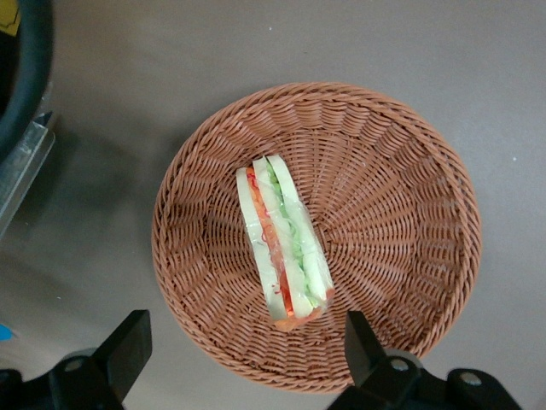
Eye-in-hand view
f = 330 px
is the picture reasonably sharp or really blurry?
reasonably sharp
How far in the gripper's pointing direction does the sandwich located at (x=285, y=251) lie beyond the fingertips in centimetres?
Approximately 9.0 cm.
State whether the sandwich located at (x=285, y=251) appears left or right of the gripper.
Right.
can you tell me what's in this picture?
a wrapped sandwich sits in a round woven basket on a grey surface, with black gripper fingers at the bottom edge.
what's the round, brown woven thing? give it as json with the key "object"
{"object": "basket"}
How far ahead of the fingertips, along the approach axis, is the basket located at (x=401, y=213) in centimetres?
Approximately 16.3 cm.
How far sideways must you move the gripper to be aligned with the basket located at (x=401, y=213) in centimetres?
13.6 cm right.
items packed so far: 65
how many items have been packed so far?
65 items
